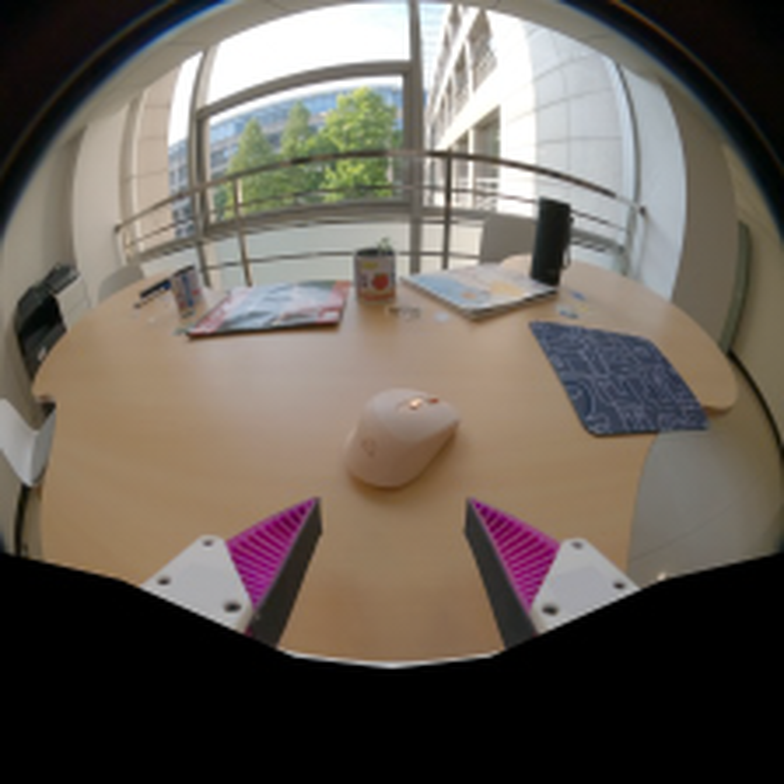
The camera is 0.213 metres above the work surface.
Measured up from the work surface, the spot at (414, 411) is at 0.036 metres.
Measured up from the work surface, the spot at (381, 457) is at 0.024 metres.
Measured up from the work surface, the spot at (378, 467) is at 0.019 metres.
